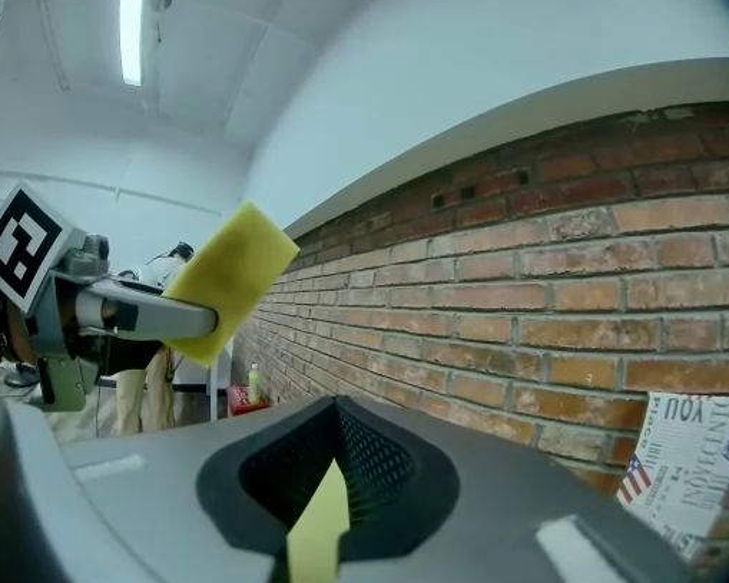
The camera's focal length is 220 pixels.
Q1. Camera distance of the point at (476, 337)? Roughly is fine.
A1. 40 cm

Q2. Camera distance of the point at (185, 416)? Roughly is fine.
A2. 136 cm

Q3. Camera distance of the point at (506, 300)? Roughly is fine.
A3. 37 cm

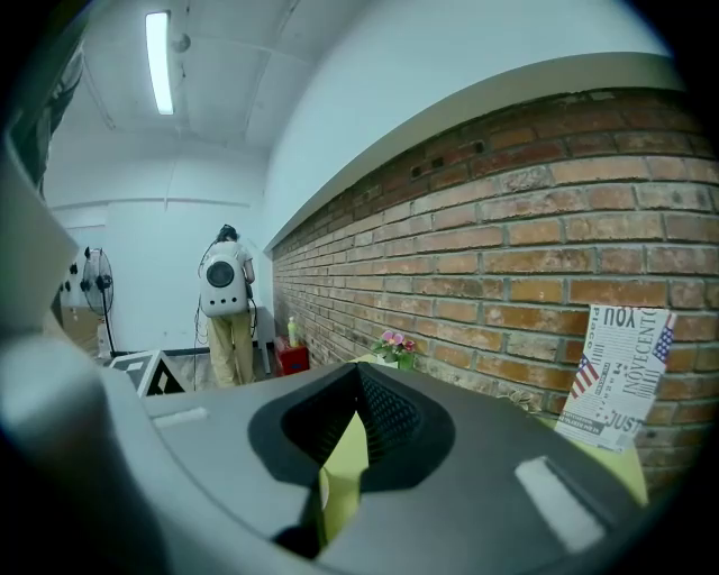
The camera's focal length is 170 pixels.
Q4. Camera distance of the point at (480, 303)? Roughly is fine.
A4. 34 cm

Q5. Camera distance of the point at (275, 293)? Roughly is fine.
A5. 213 cm

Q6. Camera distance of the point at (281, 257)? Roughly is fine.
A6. 182 cm

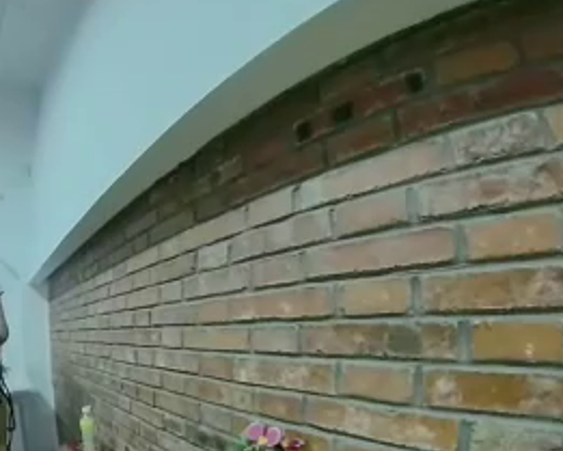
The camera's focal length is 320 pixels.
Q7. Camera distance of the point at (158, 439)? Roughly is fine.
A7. 74 cm

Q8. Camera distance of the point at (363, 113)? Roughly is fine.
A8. 52 cm

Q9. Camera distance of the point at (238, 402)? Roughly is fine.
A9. 57 cm

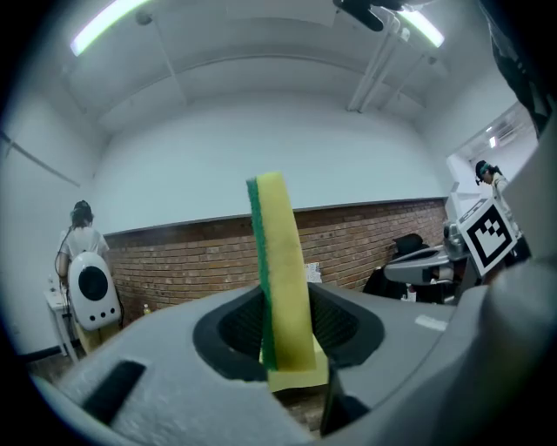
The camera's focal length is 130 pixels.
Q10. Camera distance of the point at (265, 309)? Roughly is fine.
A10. 8 cm

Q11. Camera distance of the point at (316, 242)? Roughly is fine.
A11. 108 cm

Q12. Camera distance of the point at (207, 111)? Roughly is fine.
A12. 113 cm

